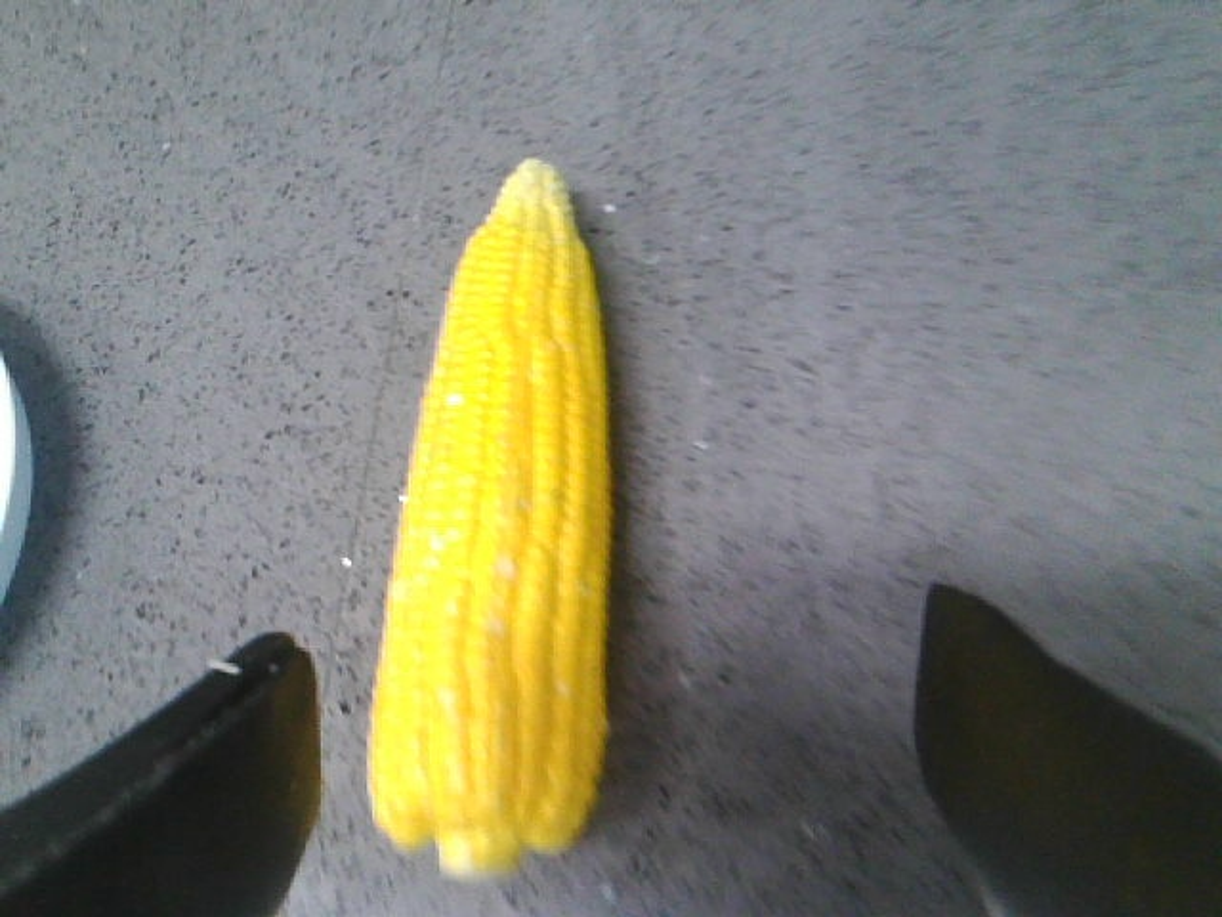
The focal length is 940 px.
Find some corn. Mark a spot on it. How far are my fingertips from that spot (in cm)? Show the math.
Where the fingertips would meet: pixel (629, 694), depth ≈ 11.7 cm
Corn: pixel (489, 707), depth ≈ 19.1 cm
Forward = object depth − fingertip depth = 19.1 − 11.7 = 7.4 cm
Right of the fingertips ≈ -2.6 cm
Down from the fingertips ≈ 2.3 cm
Total distance = √(forward² + right² + down²) = √(7.4² + (-2.6)² + 2.3²) = 8.2 cm
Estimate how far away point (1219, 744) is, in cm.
21.5
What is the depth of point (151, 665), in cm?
25.3
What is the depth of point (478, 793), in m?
0.186
